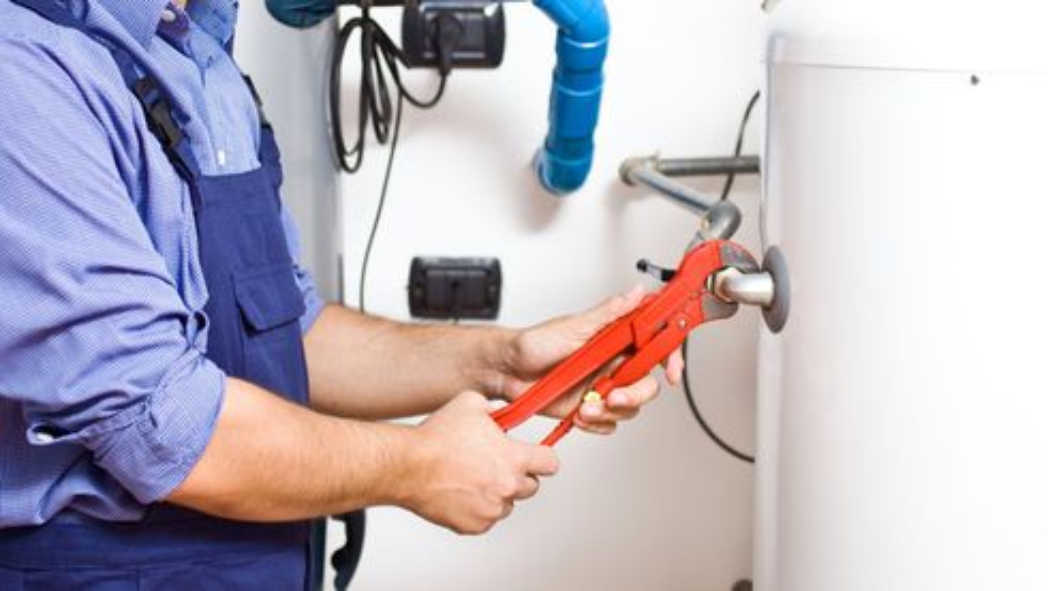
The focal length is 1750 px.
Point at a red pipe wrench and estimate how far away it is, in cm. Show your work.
Location: (638, 337)
Endpoints: (503, 429), (749, 253)
Span in the image = sqrt((749 - 503)^2 + (429 - 253)^2) = 302 px
Real span ≈ 23.6 cm
Depth = focal length * real span / span in the image = 1750 * 23.6 / 302 = 136.8 cm
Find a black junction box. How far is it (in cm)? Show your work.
Location: (454, 288)
Endpoints: (409, 288), (501, 288)
Span in the image = 501 - 409 = 92 px
Real span ≈ 10.1 cm
Depth = focal length * real span / span in the image = 1750 * 10.1 / 92 = 192.1 cm
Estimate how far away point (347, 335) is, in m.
1.663
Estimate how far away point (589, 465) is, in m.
1.992
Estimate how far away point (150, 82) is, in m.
1.284
